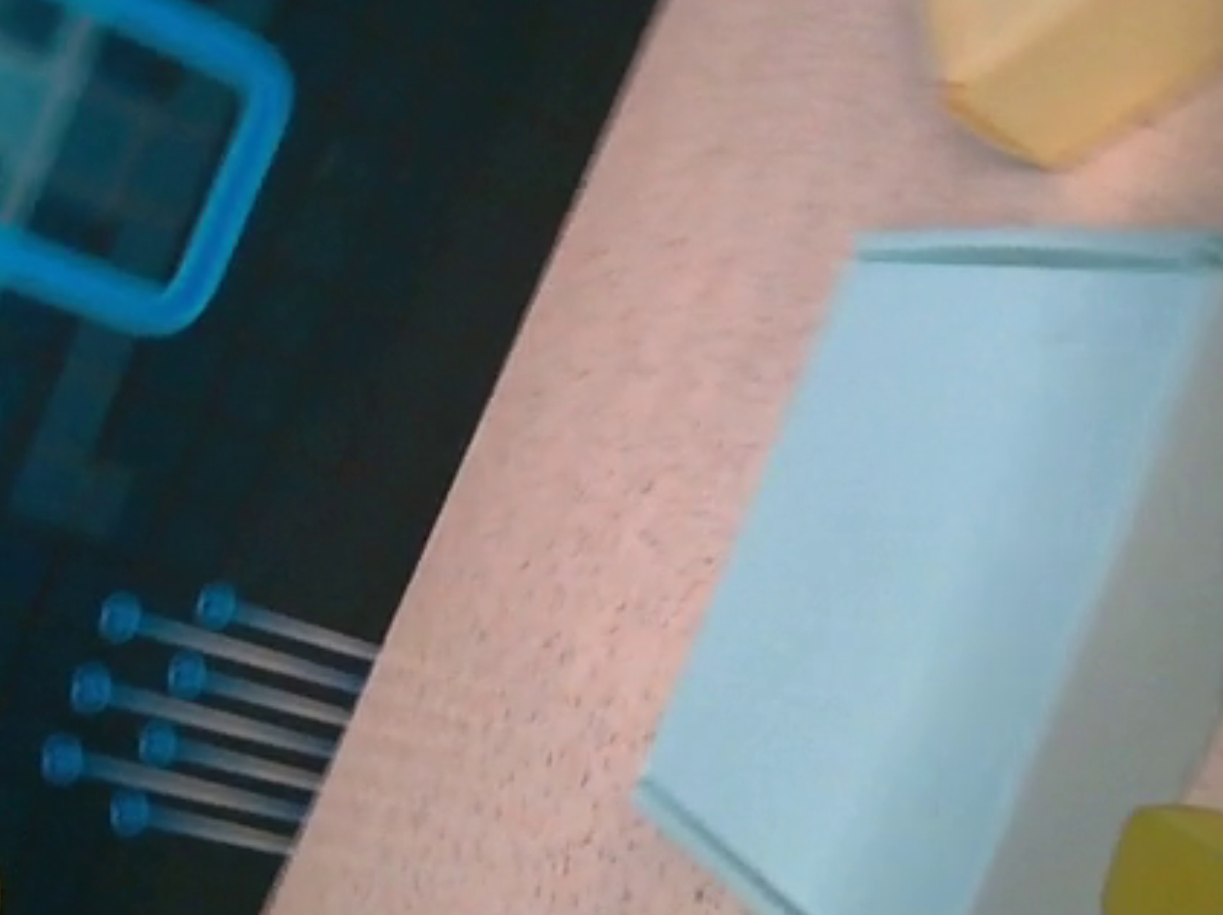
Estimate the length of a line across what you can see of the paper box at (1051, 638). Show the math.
Real size: about 10.6 cm
Endpoints: (750, 515), (1220, 707)
Size in pixels = sqrt((1220 - 750)^2 + (707 - 515)^2) = 508 px
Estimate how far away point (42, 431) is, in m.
0.491
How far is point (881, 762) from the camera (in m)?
0.221
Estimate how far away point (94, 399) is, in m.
0.496
